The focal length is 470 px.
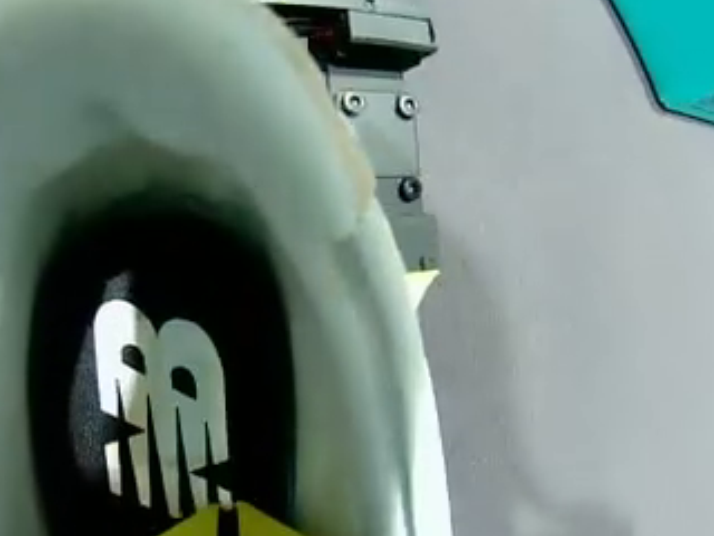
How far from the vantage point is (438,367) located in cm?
15.7

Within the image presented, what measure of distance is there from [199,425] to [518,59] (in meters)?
0.199

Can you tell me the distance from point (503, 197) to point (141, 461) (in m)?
0.152

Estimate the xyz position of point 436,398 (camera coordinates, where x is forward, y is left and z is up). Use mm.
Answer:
(155, -28, -43)

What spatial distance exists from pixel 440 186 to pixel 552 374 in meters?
0.082

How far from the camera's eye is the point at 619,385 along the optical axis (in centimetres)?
18.5

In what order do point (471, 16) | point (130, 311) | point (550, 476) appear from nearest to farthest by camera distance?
point (130, 311) < point (550, 476) < point (471, 16)

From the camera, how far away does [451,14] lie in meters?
0.188

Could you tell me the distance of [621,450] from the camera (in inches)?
7.16

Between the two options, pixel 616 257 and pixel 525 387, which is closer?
pixel 525 387

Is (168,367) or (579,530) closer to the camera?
(168,367)

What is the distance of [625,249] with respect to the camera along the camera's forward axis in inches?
7.76

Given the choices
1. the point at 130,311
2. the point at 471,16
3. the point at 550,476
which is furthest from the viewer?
the point at 471,16

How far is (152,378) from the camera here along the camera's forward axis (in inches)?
3.68

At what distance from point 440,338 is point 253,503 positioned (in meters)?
0.085

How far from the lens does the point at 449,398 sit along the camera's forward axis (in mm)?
157

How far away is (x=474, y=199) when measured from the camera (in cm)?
17.2

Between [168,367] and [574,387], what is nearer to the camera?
[168,367]

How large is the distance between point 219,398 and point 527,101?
0.575 ft

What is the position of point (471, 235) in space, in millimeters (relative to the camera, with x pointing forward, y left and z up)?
(169, -42, 12)

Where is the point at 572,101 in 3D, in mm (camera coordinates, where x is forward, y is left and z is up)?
(202, -107, 80)

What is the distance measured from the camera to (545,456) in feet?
0.548
